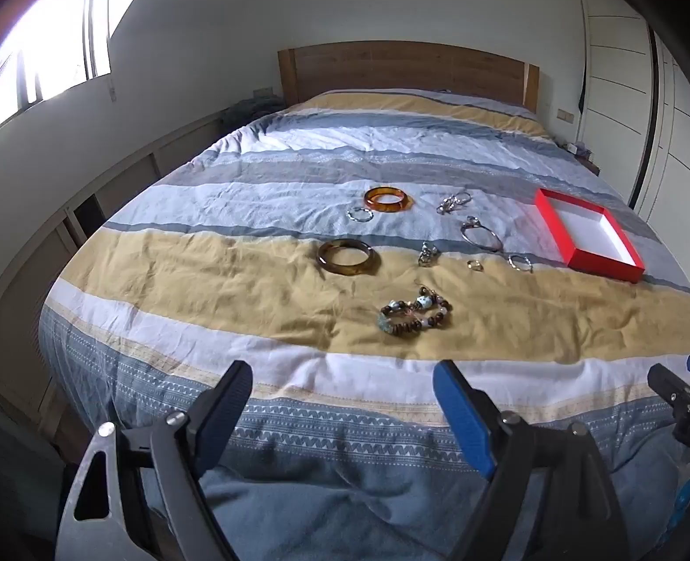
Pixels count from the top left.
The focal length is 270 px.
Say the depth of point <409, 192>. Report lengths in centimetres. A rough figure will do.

Approximately 47 cm.

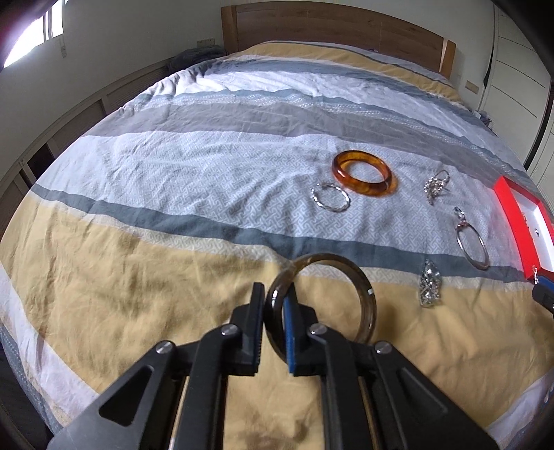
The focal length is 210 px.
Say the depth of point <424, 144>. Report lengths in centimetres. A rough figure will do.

Approximately 30 cm.

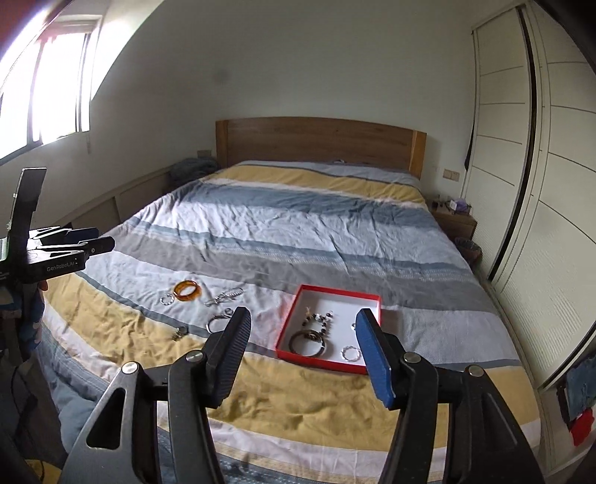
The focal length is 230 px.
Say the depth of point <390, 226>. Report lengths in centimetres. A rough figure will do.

Approximately 104 cm.

